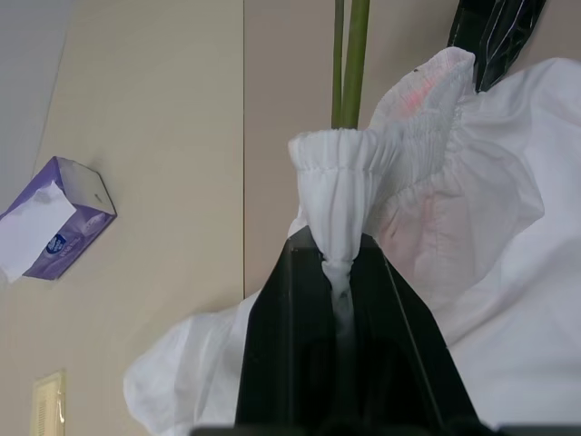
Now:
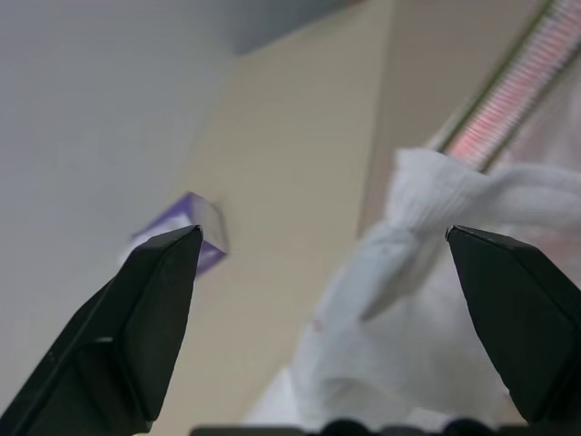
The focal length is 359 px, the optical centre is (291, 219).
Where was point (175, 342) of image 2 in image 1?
on the gripper
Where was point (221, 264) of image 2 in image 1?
[110, 227]
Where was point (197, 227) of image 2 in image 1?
on the gripper
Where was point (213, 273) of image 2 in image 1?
[105, 240]
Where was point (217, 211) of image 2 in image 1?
[93, 172]
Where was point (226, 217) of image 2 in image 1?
[106, 177]
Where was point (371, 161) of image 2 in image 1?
[245, 91]
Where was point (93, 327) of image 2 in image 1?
on the gripper
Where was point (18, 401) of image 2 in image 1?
on the gripper
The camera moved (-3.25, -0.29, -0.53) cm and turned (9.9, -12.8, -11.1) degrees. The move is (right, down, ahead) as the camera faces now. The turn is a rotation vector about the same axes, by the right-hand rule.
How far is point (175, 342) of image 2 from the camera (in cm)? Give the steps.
In image 1: it moves with the camera, so can't triangulate
Depth ~ 8.0 cm
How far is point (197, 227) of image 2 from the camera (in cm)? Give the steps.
In image 1: it moves with the camera, so can't triangulate
Depth ~ 10.0 cm
